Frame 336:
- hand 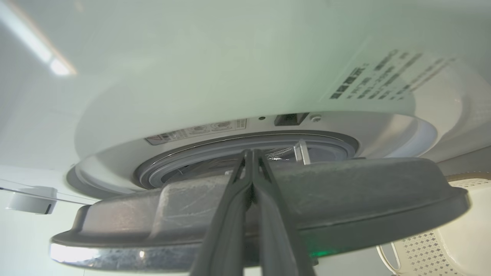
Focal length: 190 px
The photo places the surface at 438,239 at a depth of 16 inches.
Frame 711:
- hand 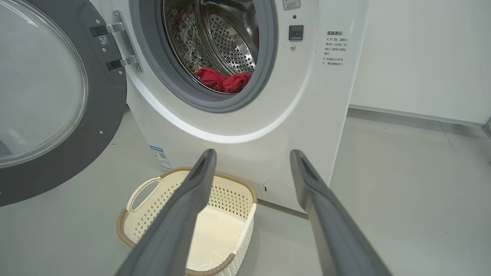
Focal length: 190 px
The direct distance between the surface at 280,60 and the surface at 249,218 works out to 12 inches.
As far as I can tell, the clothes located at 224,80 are 19 inches from the camera.
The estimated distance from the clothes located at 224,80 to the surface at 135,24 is 9 inches.
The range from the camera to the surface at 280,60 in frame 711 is 13 inches.
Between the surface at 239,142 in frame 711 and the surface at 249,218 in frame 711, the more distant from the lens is the surface at 239,142 in frame 711.
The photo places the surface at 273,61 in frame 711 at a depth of 13 inches.
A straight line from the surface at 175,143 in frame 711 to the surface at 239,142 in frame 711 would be 9 inches long.
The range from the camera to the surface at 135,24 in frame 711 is 15 inches.
